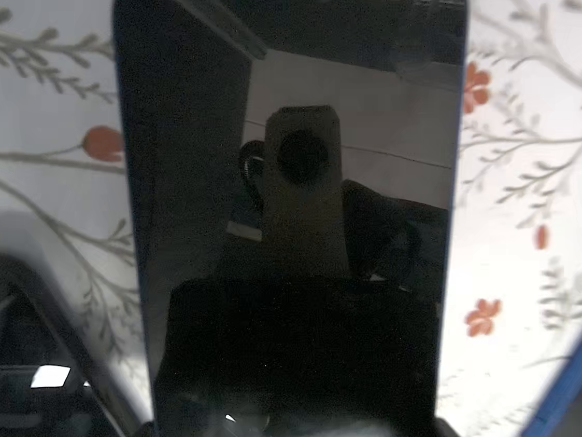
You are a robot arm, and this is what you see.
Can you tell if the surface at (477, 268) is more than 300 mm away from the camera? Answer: No.
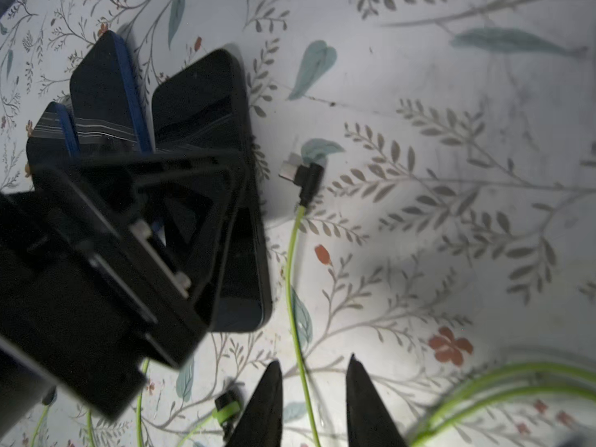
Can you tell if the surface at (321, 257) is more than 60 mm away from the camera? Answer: Yes.
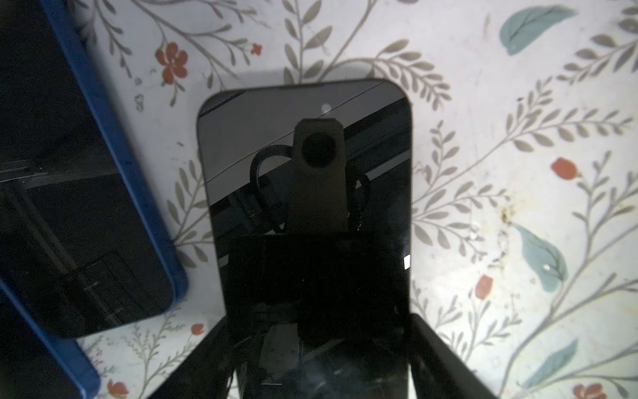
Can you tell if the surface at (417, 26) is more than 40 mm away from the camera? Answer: Yes.
